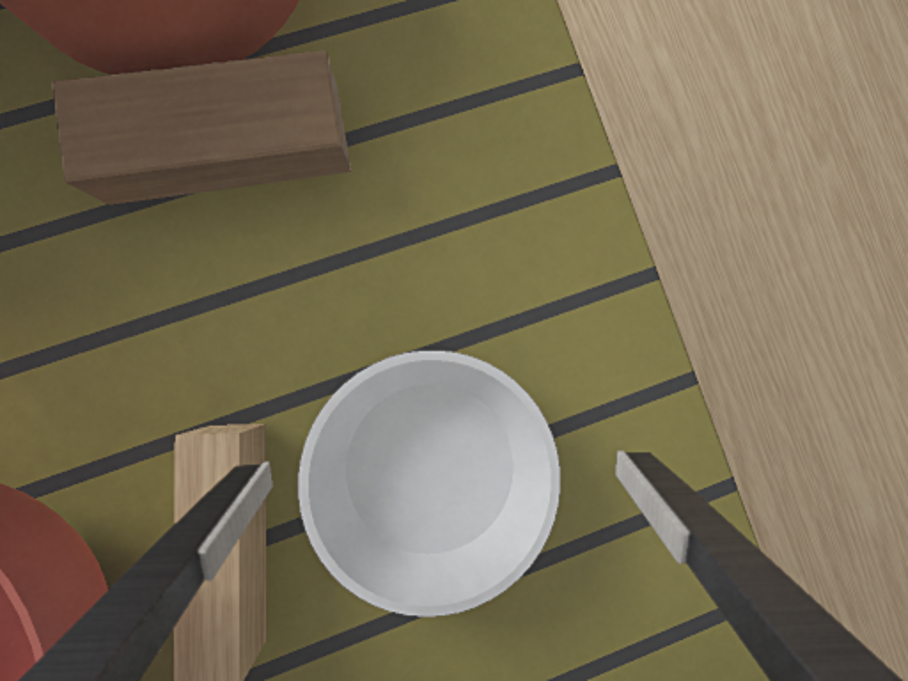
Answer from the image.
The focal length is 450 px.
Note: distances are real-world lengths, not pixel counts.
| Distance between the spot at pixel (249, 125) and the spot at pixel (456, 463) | 12.8cm |
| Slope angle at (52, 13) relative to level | 89 degrees |
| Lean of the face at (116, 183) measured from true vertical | 1 degree |
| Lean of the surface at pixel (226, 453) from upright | 90 degrees |
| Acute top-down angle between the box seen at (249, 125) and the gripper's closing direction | 8 degrees |
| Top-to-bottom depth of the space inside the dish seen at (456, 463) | 1.8cm |
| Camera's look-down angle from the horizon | 85 degrees |
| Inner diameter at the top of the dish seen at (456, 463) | 7.4cm |
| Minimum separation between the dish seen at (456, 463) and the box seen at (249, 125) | 6.9cm |
